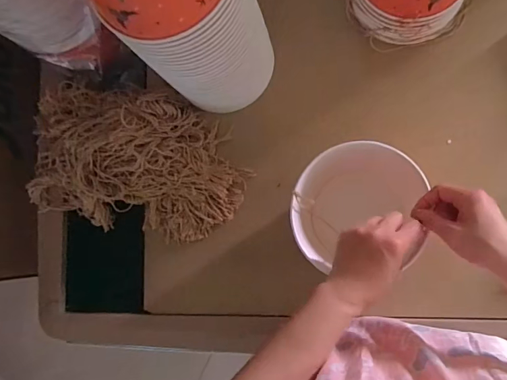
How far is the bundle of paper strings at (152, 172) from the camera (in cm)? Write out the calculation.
Opposite edges: (37, 140), (249, 175)
True span ~ 32.9 cm
Span in pixels = sqrt((249 - 37)**2 + (175 - 140)**2) = 215 px
Focal length ~ 400 px
Depth = focal length * true span / span in pixels = 400 * 32.9 / 215 = 61.2 cm
